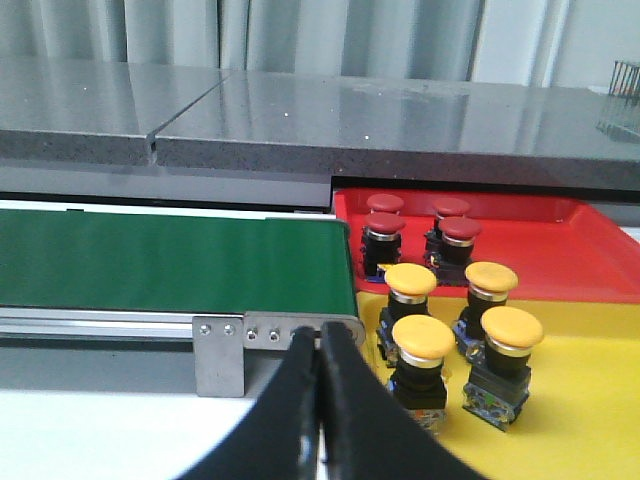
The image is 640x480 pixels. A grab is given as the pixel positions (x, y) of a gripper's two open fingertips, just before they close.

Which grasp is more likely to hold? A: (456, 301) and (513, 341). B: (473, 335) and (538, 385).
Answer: B

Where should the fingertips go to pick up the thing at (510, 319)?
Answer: [[458, 344], [552, 374]]

